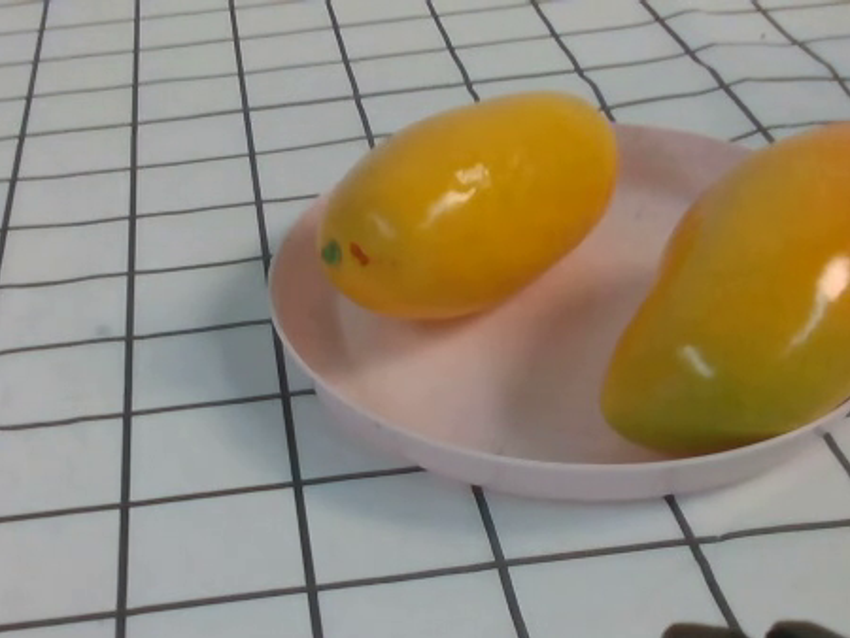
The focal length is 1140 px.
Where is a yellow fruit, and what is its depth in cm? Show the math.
Position in the image: (461, 206)
Endpoints: (416, 123), (524, 284)
Size in pixels = √((524 - 416)² + (284 - 123)²) = 194 px
Real size ≈ 5.7 cm
Depth = focal length · real size / size in pixels = 1140 · 5.7 / 194 = 33.5 cm
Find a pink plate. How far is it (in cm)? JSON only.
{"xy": [484, 401], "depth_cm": 33.3}
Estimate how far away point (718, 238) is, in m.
0.291
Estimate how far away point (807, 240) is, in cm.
27.9
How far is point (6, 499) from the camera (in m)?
0.324
